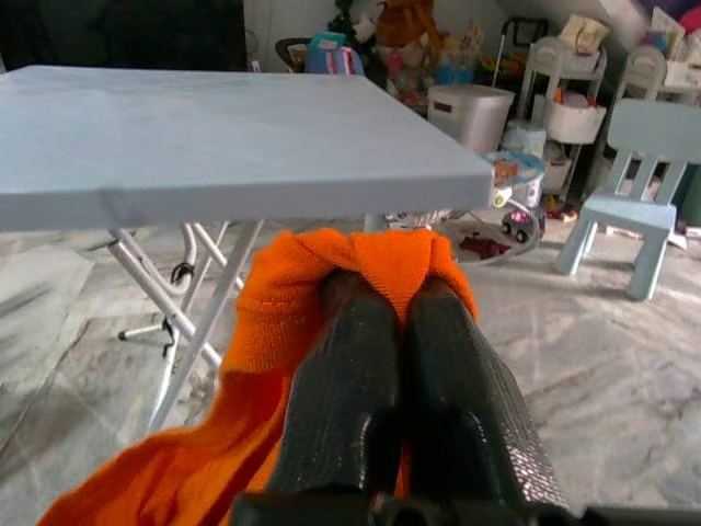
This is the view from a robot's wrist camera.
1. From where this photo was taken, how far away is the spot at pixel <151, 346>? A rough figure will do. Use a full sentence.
The distance between the lens and the spot at pixel <151, 346> is 126 centimeters.
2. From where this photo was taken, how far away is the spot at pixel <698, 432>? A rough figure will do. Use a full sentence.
The distance between the lens and the spot at pixel <698, 432> is 110 centimeters.
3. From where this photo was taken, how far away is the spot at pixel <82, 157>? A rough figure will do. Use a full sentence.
The distance between the lens and the spot at pixel <82, 157> is 48 centimeters.
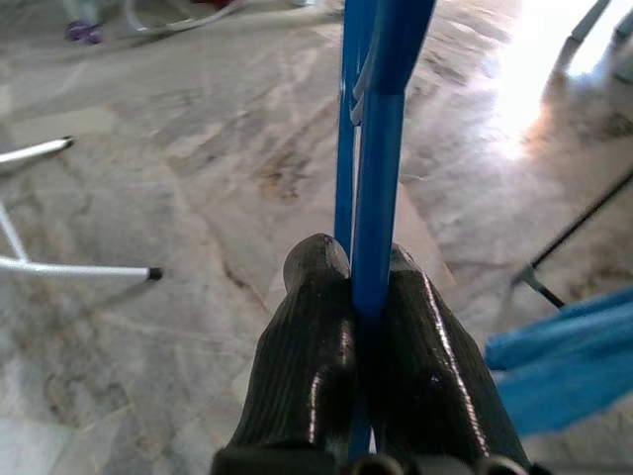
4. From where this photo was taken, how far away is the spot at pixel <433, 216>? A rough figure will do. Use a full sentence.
The distance between the lens and the spot at pixel <433, 216> is 104 centimeters.
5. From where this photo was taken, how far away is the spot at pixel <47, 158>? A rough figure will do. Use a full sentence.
The distance between the lens and the spot at pixel <47, 158> is 104 centimeters.
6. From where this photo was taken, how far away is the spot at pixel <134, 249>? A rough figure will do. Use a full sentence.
The distance between the lens and the spot at pixel <134, 249> is 92 centimeters.
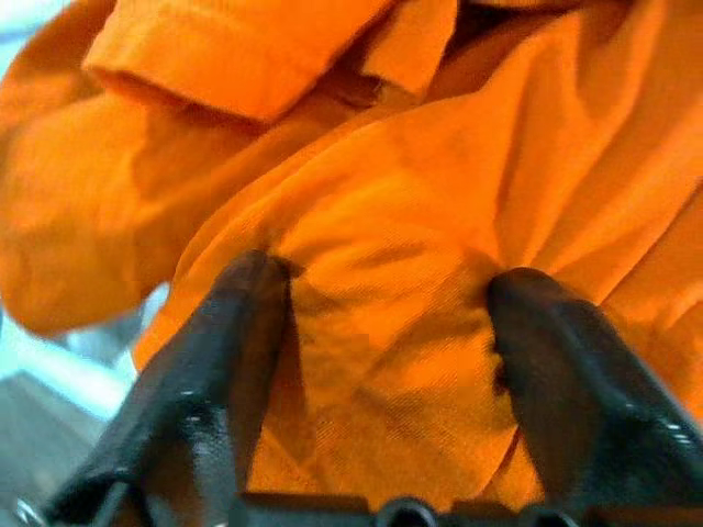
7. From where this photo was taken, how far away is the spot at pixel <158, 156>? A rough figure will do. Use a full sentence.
The distance between the lens and the spot at pixel <158, 156> is 11 centimeters.
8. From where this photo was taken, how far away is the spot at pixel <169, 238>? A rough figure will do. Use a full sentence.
The distance between the lens and the spot at pixel <169, 238> is 11 centimeters.
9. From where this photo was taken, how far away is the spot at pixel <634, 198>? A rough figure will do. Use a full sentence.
The distance between the lens and the spot at pixel <634, 198> is 9 centimeters.
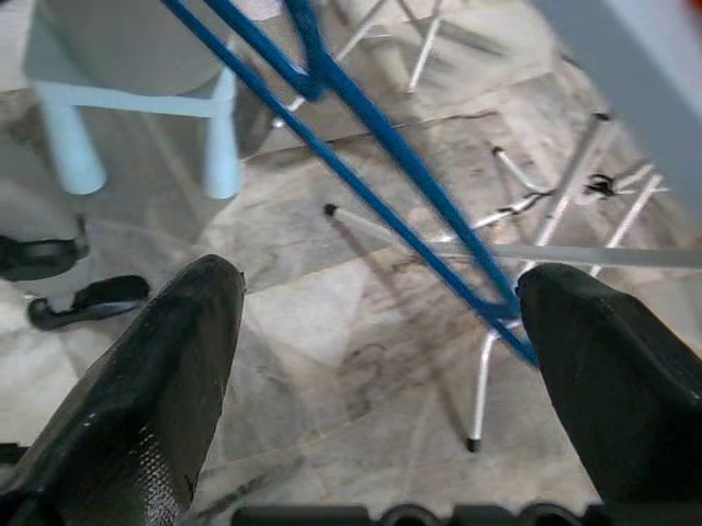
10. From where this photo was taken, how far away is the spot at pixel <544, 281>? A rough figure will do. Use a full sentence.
The distance between the lens and the spot at pixel <544, 281> is 9 centimeters.
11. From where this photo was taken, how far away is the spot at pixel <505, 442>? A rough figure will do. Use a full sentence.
The distance between the lens and the spot at pixel <505, 442> is 95 centimeters.
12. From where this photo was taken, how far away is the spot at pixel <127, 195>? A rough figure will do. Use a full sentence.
The distance between the lens and the spot at pixel <127, 195> is 91 centimeters.
